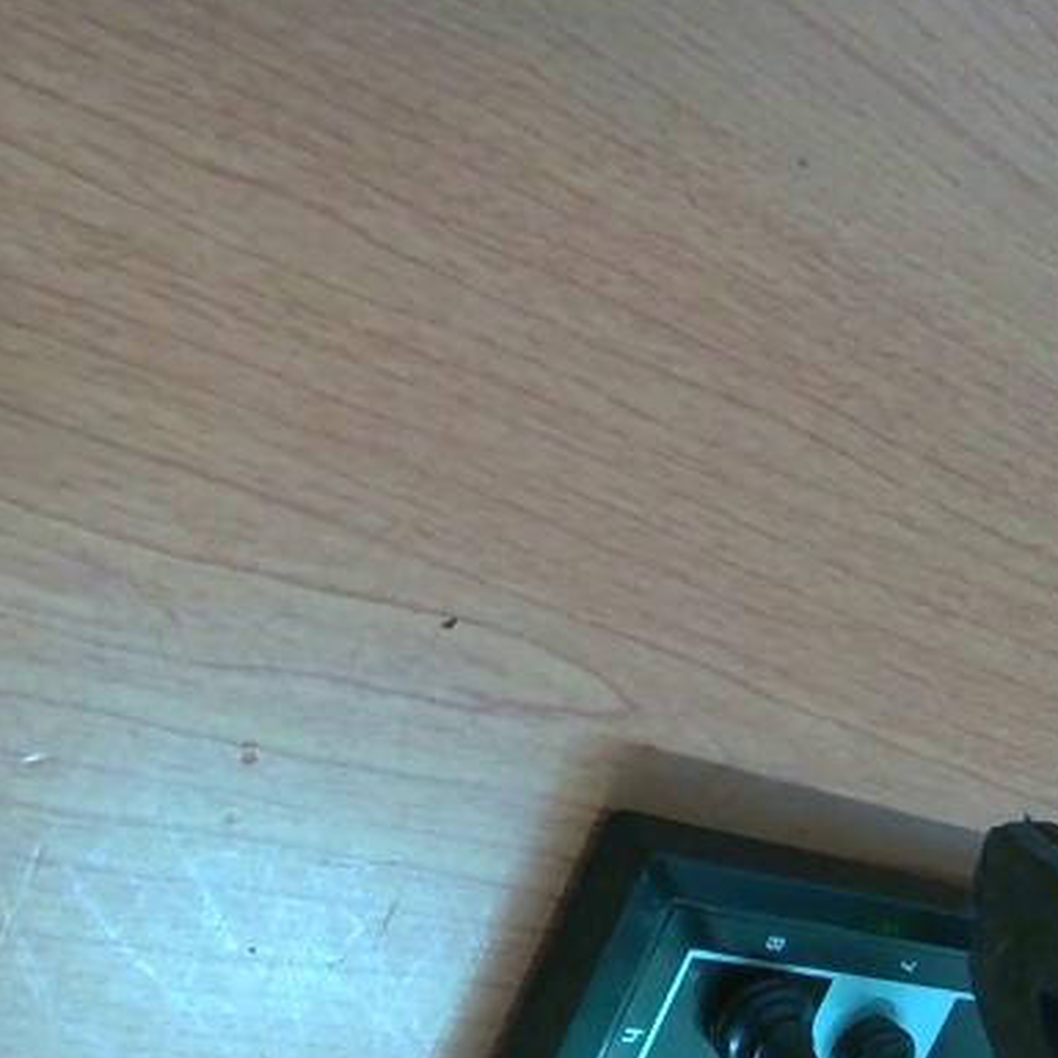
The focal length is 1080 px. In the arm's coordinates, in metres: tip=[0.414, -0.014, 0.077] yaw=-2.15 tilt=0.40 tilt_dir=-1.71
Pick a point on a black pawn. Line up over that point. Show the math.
Black pawn: pixel (874, 1053)
Where the gripper would land: (316, 636)
Offset right in the image ≈ 0.091 m
Offset up in the image ≈ -0.084 m
Image right, in the arm's axes = (cos(yaw), sin(yaw)) = (cos(-2.15), sin(-2.15)) = (-0.547, -0.837)
Image up, in the arm's axes = (-sin(yaw), cos(yaw)) = (0.837, -0.547)
Move = offset right × image right + offset up × image up = 0.091 × (-0.547, -0.837) + (-0.084) × (0.837, -0.547) = (-0.120, -0.030) m
Target = tip + move = (0.414, -0.014) + (-0.120, -0.030) = (0.294, -0.044) m
Length of the move = √((-0.120)² + (-0.030)²) = 0.124 m
Lined up to begin with (within 0.02 m)? 0.124 ≥ 0.02, so no
